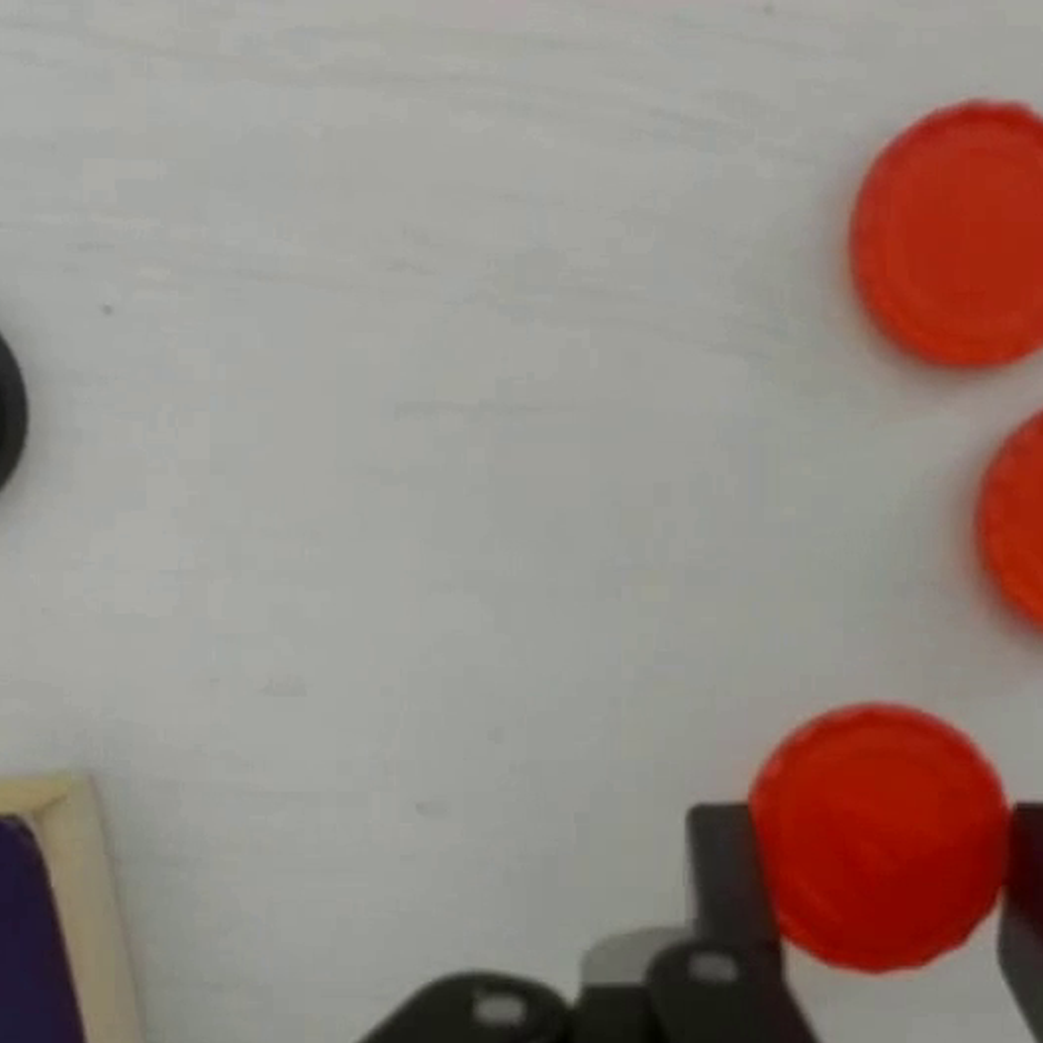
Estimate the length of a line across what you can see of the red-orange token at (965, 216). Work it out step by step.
Actual size ≈ 3.1 cm
Endpoints: (912, 127), (1042, 343)
Apparent size = sqrt((1042 - 912)^2 + (343 - 127)^2) = 252 px
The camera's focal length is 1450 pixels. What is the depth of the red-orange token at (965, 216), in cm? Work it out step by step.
Distance from the camera = focal length * actual size / apparent size = 1450 * 3.1 / 252 = 17.8 cm
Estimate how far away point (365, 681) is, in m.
0.19
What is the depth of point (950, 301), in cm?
18.3
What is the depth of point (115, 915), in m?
0.19
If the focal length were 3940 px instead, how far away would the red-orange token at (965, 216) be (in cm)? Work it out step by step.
Distance from the camera = focal length * actual size / apparent size = 3940 * 3.1 / 252 = 48.5 cm
